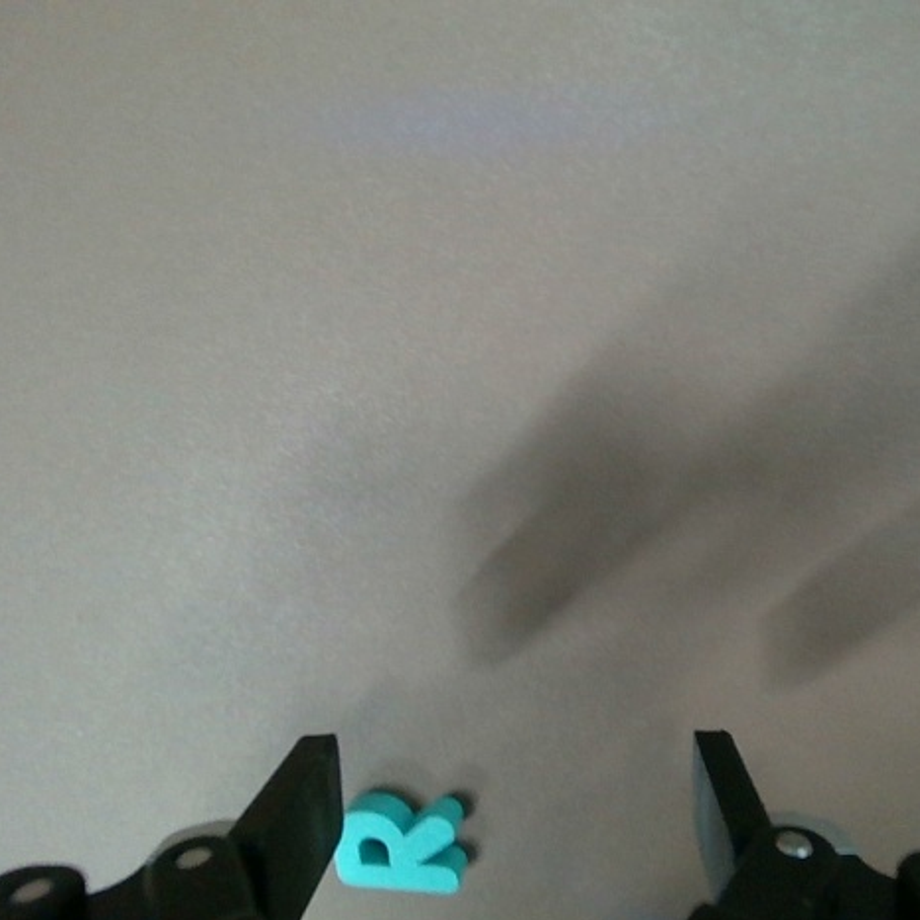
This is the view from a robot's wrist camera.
What's the lateral misalignment of the small blue foam letter seen at (397, 849) relative to the jaws in cm?
left 3.4
How much farther forward along the approach axis is the small blue foam letter seen at (397, 849) than the fingertips in cm? Digits only.
3.4
In the end effector frame, what up/down move lines me up with the small blue foam letter seen at (397, 849) in cm?
down 4.4
